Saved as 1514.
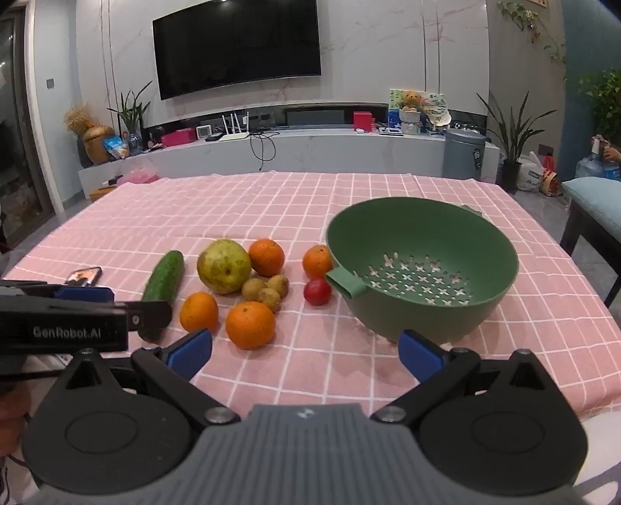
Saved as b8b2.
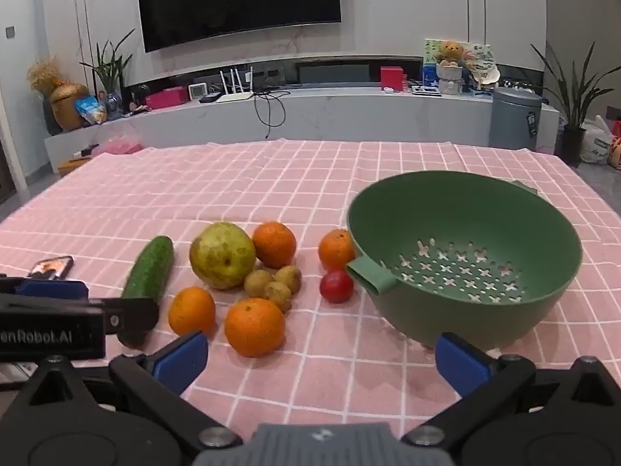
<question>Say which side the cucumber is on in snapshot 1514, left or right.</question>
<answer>left</answer>
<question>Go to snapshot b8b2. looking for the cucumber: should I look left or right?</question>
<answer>left</answer>
